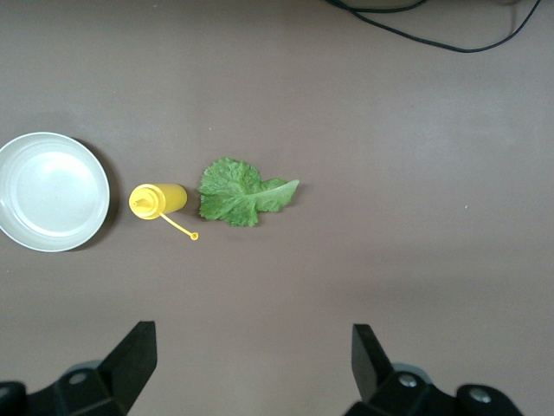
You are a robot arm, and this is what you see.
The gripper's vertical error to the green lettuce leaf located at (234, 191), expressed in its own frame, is 44 millimetres up.
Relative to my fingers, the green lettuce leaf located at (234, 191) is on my left.
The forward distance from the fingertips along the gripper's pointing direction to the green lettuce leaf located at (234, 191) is 410 millimetres.
